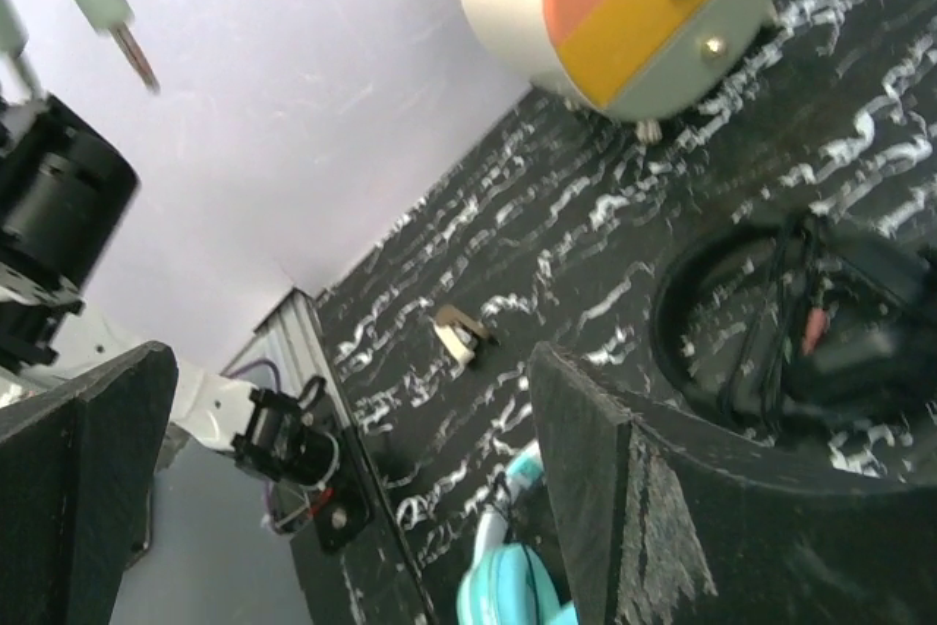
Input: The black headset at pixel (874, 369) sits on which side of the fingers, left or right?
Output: Right.
